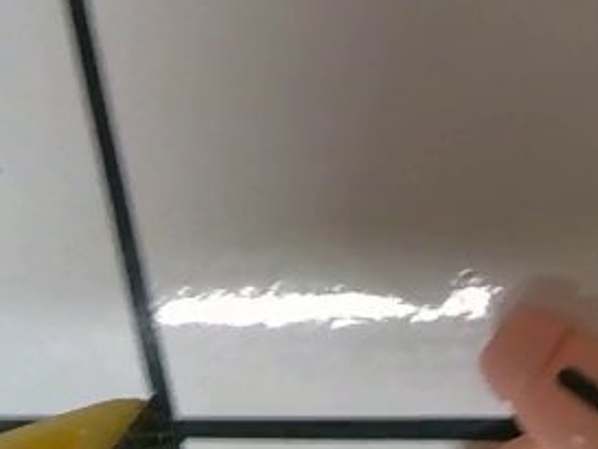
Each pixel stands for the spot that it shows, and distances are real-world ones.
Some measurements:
How far are the spot at (x=553, y=211) and the spot at (x=163, y=266) from each other?
Answer:
5.9 cm
How far are the spot at (x=472, y=397) and the spot at (x=248, y=47) from each other?
Answer:
5.9 cm
How far are the spot at (x=504, y=257) and the spot at (x=97, y=303) from each other?
Answer:
6.5 cm
For this image, is the camera closer to the spot at (x=316, y=9) or not, when compared with the spot at (x=163, y=266)? (yes/no)
Answer:
Yes
Which of the spot at (x=97, y=303) and the spot at (x=248, y=47) is at the greater distance from the camera?
Answer:
The spot at (x=97, y=303)
What distance separates the spot at (x=472, y=397) from the camera?
Answer:
12.6 cm
Compute the depth of the spot at (x=553, y=211) in camera coordinates.
Answer:
11.3 cm
